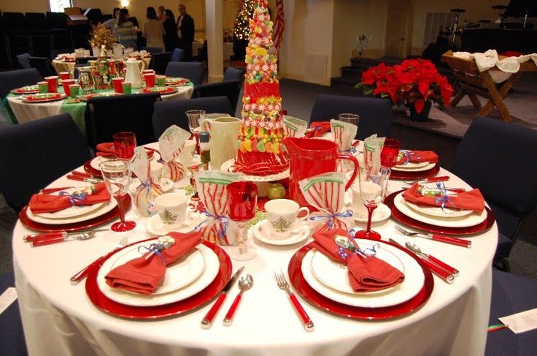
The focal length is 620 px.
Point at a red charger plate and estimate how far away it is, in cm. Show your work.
Position in the image: (356, 310)
Edge pixels: (292, 283), (426, 300)
Span in pixels = √((426 − 292)² + (300 − 283)²) = 135 px
True span ≈ 30.3 cm
Depth = focal length × true span / span in pixels = 620 × 30.3 / 135 = 139.2 cm
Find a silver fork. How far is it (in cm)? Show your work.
Position in the image: (435, 237)
Edge pixels: (395, 228), (471, 244)
Span in pixels = √((471 − 395)² + (244 − 228)²) = 78 px
True span ≈ 20.7 cm
Depth = focal length × true span / span in pixels = 620 × 20.7 / 78 = 164.5 cm
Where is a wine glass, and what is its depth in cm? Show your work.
Position in the image: (242, 215)
Edge pixels: (241, 181), (242, 260)
Span in pixels = √((242 − 241)² + (260 − 181)²) = 79 px
True span ≈ 19.8 cm
Depth = focal length × true span / span in pixels = 620 × 19.8 / 79 = 155.4 cm
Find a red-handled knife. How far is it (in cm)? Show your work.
Position in the image: (219, 300)
Edge pixels: (203, 327), (242, 266)
Span in pixels = √((242 − 203)² + (327 − 266)²) = 72 px
True span ≈ 15.9 cm
Depth = focal length × true span / span in pixels = 620 × 15.9 / 72 = 136.9 cm
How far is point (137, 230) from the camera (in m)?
1.750
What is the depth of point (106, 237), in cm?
170.9
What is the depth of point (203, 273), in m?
1.488
